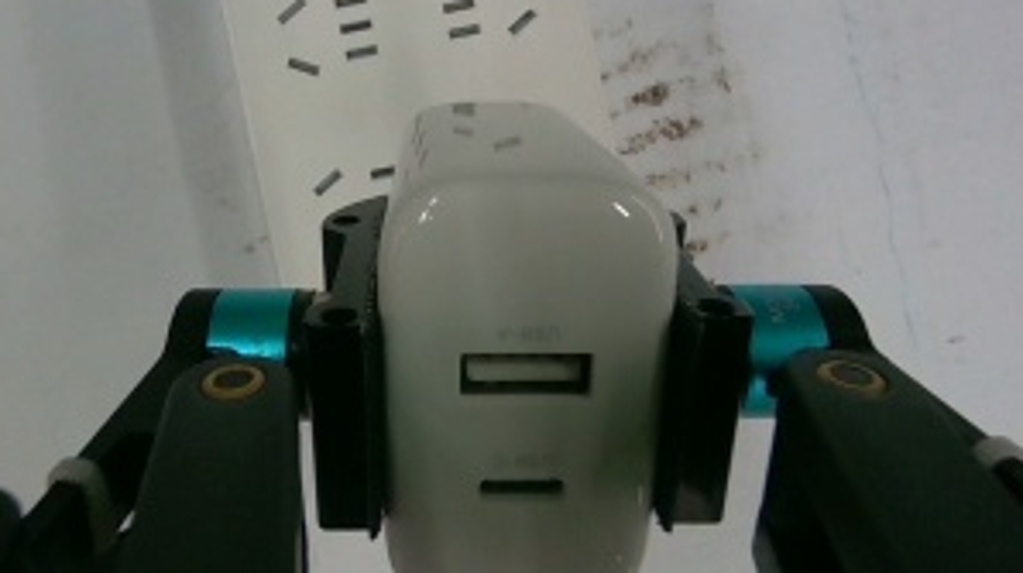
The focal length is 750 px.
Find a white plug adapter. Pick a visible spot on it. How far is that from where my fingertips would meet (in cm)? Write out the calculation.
Where the fingertips would meet: pixel (477, 258), depth ≈ 11.2 cm
White plug adapter: pixel (526, 252), depth ≈ 7.5 cm
Forward = object depth - fingertip depth = 7.5 - 11.2 = -3.7 cm
Right of the fingertips ≈ 0.2 cm
Down from the fingertips ≈ -0.3 cm
Distance = √(forward² + right² + down²) = √((-3.7)² + 0.2² + (-0.3)²) = 3.7 cm
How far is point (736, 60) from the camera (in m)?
0.21
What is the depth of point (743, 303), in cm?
7.9
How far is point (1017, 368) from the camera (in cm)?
21.2
